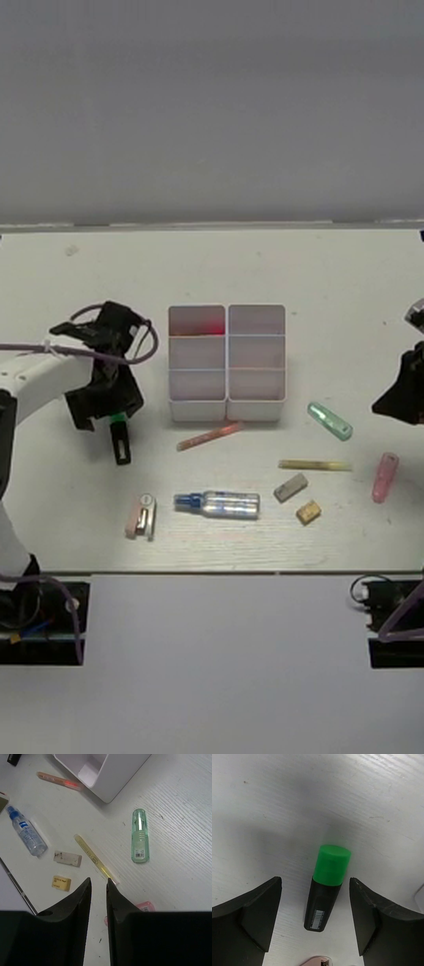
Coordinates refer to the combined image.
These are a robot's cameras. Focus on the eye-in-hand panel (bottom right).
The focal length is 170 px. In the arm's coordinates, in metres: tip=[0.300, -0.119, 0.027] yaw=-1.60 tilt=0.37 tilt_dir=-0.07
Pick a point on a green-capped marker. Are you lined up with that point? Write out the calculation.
Green-capped marker: pixel (324, 891)
Spot straight below the gripper: (314, 879)
Gap right in the image ≈ 0.009 m
Gap up in the image ≈ -0.012 m
Image right, in the arm's axes = (cos(yaw), sin(yaw)) = (cos(-1.60), sin(-1.60)) = (-0.029, -1.000)
Image up, in the arm's axes = (-sin(yaw), cos(yaw)) = (1.000, -0.029)
Move = gap right * image right + gap up * image up = 0.009 * (-0.029, -1.000) + (-0.012) * (1.000, -0.029) = (-0.012, -0.009) m
Goal = tip + move = (0.300, -0.119) + (-0.012, -0.009) = (0.288, -0.128) m
Distance to move = sqrt((-0.012)^2 + (-0.009)^2) = 0.015 m
Lined up (within 0.02 m)? 0.015 < 0.02, so yes
